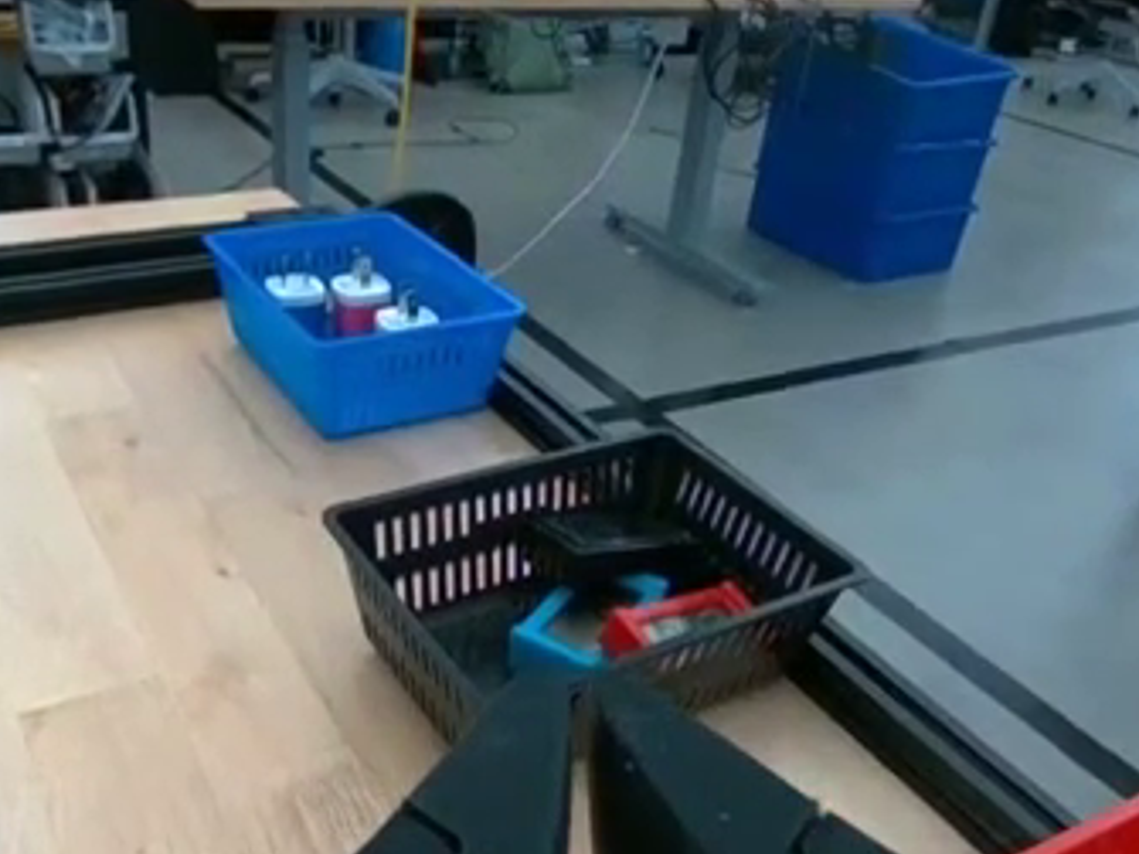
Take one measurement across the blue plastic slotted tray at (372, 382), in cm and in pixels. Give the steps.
True size ~ 13.9 cm
Edge pixels: (240, 342), (503, 290)
Apparent size = sqrt((503 - 240)**2 + (342 - 290)**2) = 268 px
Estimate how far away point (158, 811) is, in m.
0.334
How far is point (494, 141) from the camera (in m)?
3.909
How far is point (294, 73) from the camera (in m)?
2.431
